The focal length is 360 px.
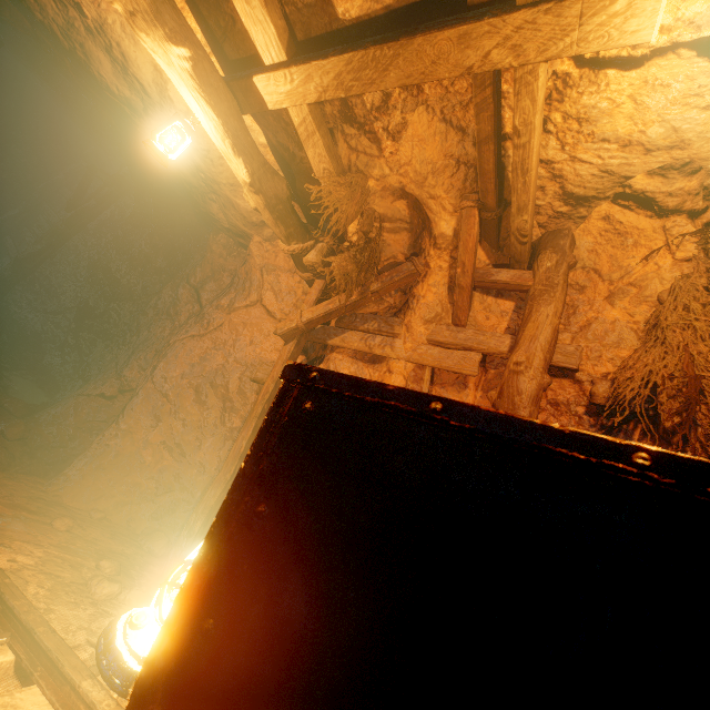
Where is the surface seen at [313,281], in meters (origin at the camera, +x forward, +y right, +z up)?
(4.88, -0.57, 1.01)

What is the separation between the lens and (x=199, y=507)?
3615mm

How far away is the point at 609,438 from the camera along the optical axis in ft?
1.94

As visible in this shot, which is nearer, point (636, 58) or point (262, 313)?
point (636, 58)

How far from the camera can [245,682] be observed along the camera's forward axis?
0.61m

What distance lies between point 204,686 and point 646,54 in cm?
366

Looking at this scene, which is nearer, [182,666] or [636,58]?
[182,666]

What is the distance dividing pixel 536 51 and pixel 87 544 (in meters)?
5.26

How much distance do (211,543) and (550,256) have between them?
150 inches

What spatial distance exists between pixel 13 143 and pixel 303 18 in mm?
11688

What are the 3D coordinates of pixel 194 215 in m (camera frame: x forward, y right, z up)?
(6.96, -3.15, 2.73)

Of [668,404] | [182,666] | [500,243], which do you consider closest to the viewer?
[182,666]

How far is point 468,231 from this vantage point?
11.7ft

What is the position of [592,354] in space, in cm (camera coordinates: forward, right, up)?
(331, 222, 1)

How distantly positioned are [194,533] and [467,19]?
461 centimetres

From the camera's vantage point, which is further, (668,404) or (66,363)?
(66,363)

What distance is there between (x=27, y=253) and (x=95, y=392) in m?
5.19

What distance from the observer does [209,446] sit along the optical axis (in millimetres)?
4734

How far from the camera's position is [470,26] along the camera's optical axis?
7.07 feet

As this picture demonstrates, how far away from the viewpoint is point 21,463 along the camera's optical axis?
4.81 meters

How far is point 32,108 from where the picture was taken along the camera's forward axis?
31.5 ft

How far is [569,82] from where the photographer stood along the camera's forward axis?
2.60m

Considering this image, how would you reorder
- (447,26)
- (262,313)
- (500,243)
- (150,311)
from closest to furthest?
(447,26)
(500,243)
(262,313)
(150,311)
